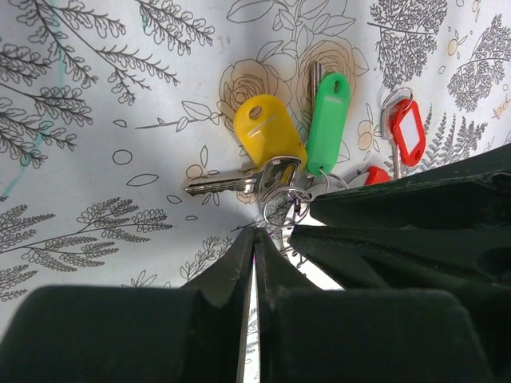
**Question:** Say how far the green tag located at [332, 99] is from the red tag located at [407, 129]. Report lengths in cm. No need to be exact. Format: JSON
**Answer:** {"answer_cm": 7}

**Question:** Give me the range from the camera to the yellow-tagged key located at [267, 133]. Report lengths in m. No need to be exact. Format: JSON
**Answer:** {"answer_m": 0.12}

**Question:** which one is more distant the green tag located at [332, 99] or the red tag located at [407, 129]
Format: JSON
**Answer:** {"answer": "red tag"}

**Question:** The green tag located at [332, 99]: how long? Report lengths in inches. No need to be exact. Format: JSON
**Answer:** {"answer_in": 2}

